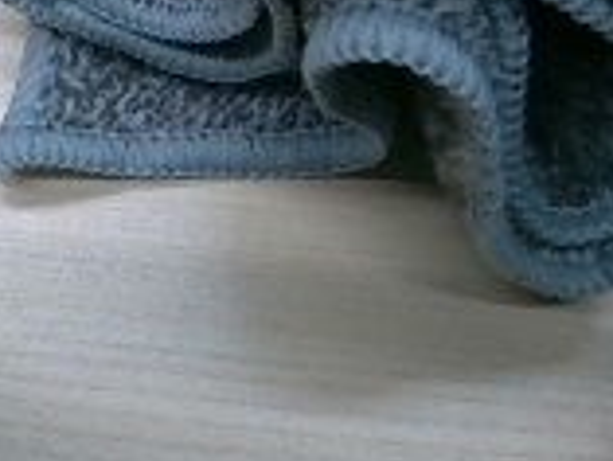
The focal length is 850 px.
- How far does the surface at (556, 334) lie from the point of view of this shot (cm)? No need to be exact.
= 11
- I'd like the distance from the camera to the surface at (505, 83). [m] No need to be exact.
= 0.08
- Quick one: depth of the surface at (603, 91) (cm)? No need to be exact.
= 10
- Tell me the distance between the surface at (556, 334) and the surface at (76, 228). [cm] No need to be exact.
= 6
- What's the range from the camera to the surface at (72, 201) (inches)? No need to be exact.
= 4
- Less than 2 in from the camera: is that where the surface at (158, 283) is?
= no
